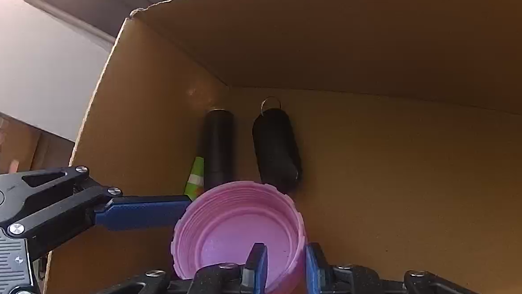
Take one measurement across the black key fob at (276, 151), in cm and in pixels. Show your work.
True size ≈ 3.0 cm
Edges: (255, 156), (298, 146)
Size in the image = √((298 − 255)² + (156 − 146)²) = 44 px
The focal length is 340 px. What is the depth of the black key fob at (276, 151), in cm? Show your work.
Depth = focal length × true size ÷ size in the image = 340 × 3.0 ÷ 44 = 23.2 cm
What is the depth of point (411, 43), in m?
0.143
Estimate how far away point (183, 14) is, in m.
0.171
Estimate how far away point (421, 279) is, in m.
0.086
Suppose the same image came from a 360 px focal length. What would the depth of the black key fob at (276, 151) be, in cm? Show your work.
Depth = focal length × true size ÷ size in the image = 360 × 3.0 ÷ 44 = 24.5 cm
